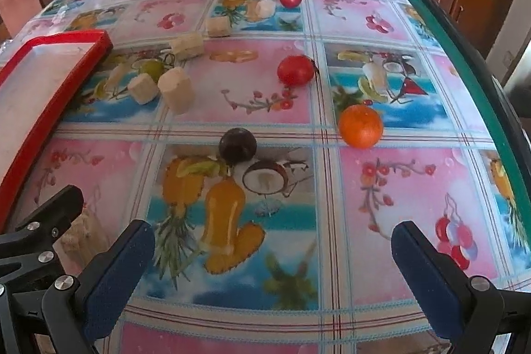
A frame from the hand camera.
What is the distance between the camera and the orange seen at (361, 126)? In mm, please. Tell me briefly.
Close to 204 millimeters.

Can you estimate how far the red tomato seen at (295, 70) is from the dark round fruit seen at (238, 145)? In mm, please. Answer in a sentence.
The distance is about 94 millimeters.

I'd like to know the width of the orange seen at (361, 126). In mm, please. Answer in a sentence.
It measures about 35 millimeters.

Grasp planning: width of the red tomato seen at (295, 70)? In mm, please. Tell me briefly.
About 36 millimeters, judging by the image.

Which one is less deep in the scene, the red tomato seen at (295, 70) or the dark round fruit seen at (238, 145)? Tell me briefly.
the dark round fruit

To grasp the dark round fruit seen at (238, 145), what opening width is needed? In mm, please. Tell me briefly.
29 millimeters

